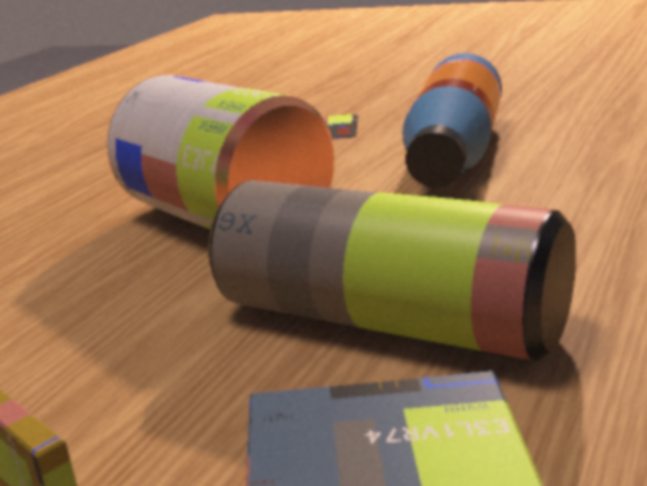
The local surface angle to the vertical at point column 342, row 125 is 90°.
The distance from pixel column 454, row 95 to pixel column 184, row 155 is 16 centimetres.
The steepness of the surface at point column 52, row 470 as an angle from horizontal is 90°.
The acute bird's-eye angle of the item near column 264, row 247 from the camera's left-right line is 28°.
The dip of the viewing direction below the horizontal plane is 24°.
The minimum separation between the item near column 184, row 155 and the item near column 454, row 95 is 4 centimetres.
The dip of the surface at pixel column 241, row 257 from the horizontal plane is 76°.
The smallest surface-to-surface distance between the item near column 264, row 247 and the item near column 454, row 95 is 9 centimetres.
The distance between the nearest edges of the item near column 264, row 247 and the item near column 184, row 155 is 2 centimetres.
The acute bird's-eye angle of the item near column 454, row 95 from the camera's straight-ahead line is 17°.
